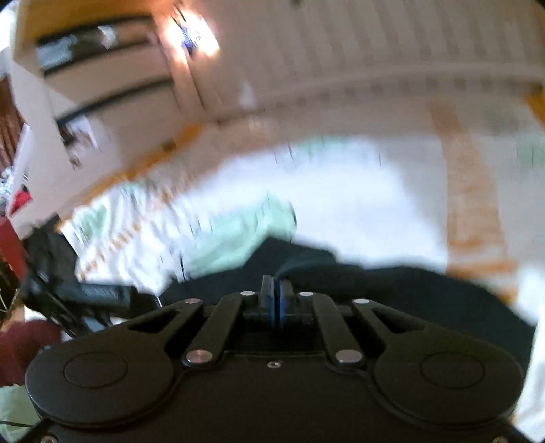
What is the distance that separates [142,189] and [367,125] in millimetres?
841

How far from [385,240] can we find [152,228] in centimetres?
59.8

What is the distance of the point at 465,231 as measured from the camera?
287 millimetres

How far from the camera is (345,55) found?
2.800 feet

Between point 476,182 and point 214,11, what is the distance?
54.67 inches

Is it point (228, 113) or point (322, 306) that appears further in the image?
point (228, 113)

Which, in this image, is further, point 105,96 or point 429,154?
point 105,96

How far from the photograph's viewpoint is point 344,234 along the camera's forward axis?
388 millimetres

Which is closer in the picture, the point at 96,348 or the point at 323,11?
the point at 96,348

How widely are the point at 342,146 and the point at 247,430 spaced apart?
2.477 ft

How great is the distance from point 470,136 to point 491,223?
411 mm

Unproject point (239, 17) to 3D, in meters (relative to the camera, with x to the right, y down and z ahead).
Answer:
(-0.185, -1.021, 0.932)

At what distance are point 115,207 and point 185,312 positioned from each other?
0.88 metres

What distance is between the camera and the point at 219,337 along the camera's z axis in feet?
0.21

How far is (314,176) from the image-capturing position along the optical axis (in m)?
0.60

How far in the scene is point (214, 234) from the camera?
1.730 ft

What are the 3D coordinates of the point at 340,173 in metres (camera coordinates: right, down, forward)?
(0.148, -0.120, 0.572)

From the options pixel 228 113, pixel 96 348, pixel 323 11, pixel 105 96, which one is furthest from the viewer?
pixel 228 113

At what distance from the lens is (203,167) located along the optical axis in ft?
3.19

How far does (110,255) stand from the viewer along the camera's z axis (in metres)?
0.57

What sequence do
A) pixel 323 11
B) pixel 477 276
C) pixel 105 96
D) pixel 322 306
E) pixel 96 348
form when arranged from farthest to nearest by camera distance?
pixel 105 96
pixel 323 11
pixel 477 276
pixel 322 306
pixel 96 348

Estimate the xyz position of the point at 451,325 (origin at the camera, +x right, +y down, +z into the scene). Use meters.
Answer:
(0.164, 0.094, 0.182)

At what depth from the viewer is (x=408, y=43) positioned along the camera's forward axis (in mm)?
689
